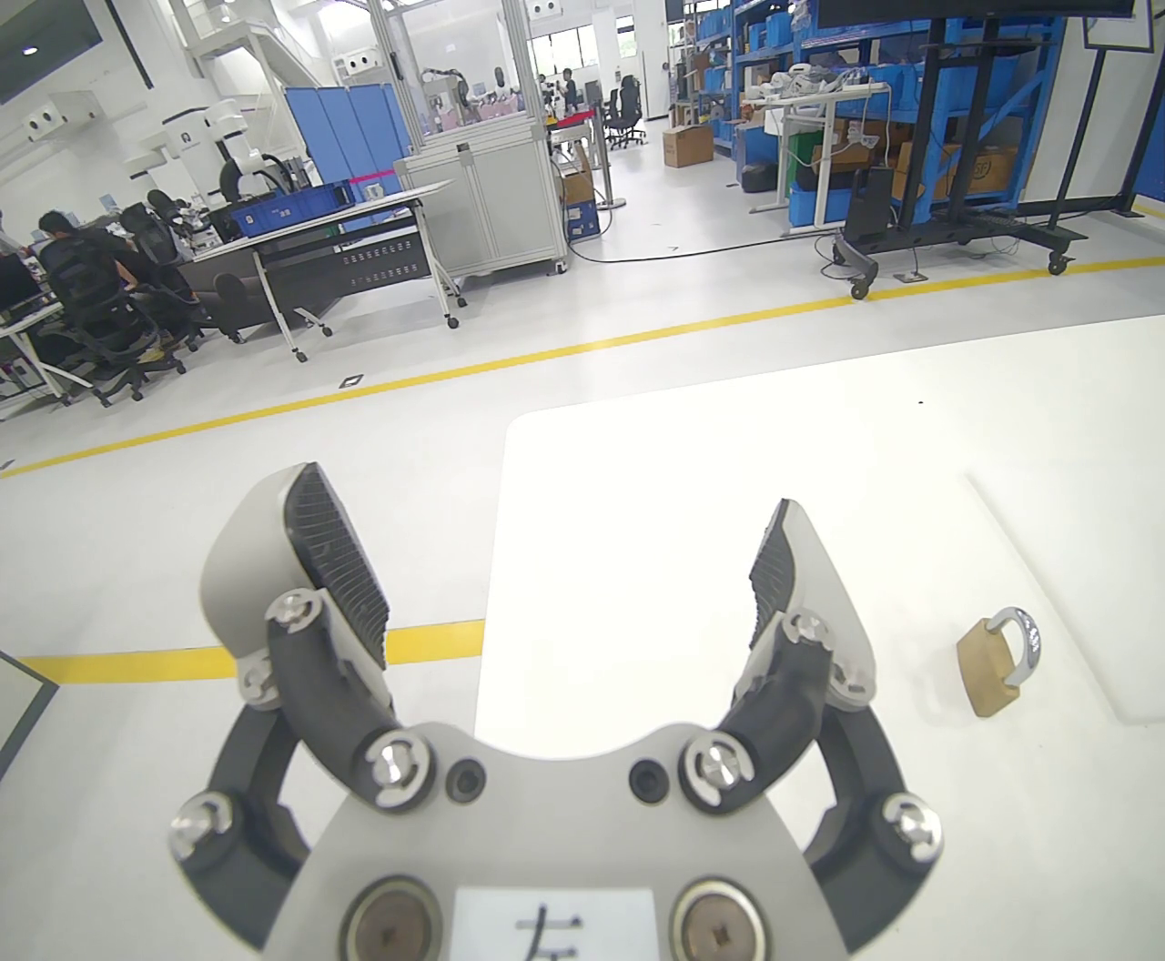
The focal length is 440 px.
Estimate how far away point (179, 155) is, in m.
2.807
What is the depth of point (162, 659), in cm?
131.2
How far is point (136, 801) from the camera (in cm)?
100.7
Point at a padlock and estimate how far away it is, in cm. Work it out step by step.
Location: (992, 669)
Edge pixels: (982, 620), (1018, 696)
Size in the image = √((1018 - 982)² + (696 - 620)²) = 84 px
True size ≈ 4.1 cm
Distance from the camera = focal length × true size / size in the image = 440 × 4.1 / 84 = 21.5 cm
